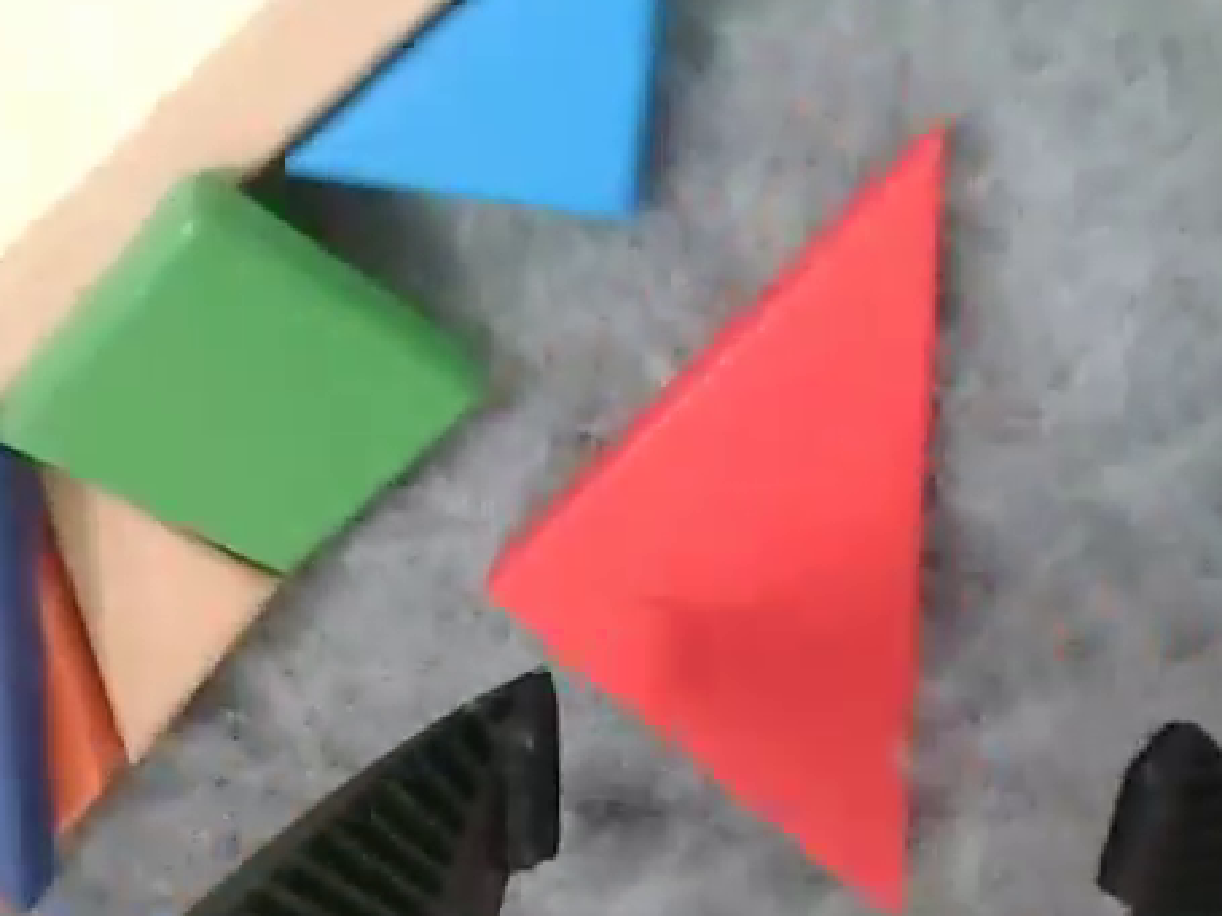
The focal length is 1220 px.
Query: To centre the green square in the photo, should the camera be panned left or right?
(a) right (b) left
Result: (b) left
Query: Starting a slow upward pan at the bottom of the picture, which would a viewer see before the other: the green square or the red triangle?
(a) the green square (b) the red triangle
Result: (b) the red triangle
Query: Suppose the camera were aimed squarely at the red triangle. Which way, right or left, should it pan to center the green square?
(a) right (b) left
Result: (b) left
